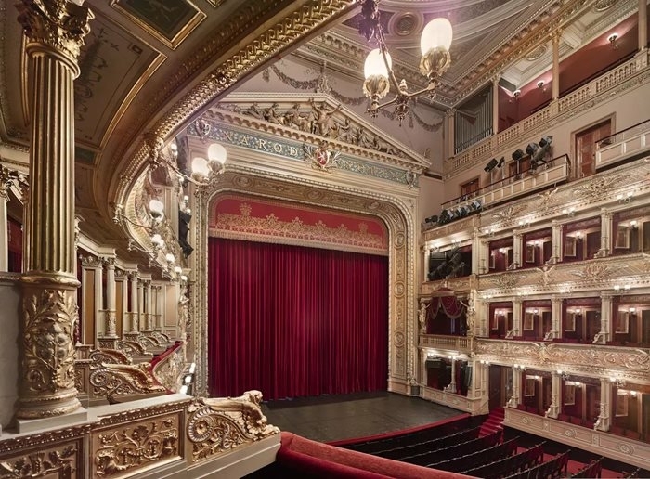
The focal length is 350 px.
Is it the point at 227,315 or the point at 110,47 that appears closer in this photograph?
the point at 110,47

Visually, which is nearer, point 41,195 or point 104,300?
point 41,195

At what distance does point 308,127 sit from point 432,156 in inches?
222

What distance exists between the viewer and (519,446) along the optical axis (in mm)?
8945

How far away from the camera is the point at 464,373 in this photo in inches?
427

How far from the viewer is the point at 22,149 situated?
139 inches

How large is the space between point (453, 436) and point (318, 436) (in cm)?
293

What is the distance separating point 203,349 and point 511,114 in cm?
1306

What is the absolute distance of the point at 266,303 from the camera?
12.2 m

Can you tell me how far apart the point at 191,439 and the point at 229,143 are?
9151 mm

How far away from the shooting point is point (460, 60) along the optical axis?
13.0 meters

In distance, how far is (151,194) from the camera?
6914 millimetres

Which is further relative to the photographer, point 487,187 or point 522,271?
point 487,187

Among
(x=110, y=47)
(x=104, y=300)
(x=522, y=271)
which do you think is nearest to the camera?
(x=110, y=47)

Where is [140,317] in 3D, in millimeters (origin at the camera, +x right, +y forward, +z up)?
(-4128, 7914, -1736)

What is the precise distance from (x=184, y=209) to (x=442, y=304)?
28.4 feet

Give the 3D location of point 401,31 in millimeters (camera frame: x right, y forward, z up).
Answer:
(2439, 11250, 6637)

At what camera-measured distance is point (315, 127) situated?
1127cm

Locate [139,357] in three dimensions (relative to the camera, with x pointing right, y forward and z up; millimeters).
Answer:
(-2971, 5668, -1899)

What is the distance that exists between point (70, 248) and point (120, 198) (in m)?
3.35

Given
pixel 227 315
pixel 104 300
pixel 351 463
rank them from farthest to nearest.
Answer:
pixel 227 315 → pixel 104 300 → pixel 351 463

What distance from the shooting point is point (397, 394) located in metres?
12.5

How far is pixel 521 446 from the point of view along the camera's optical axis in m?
8.92
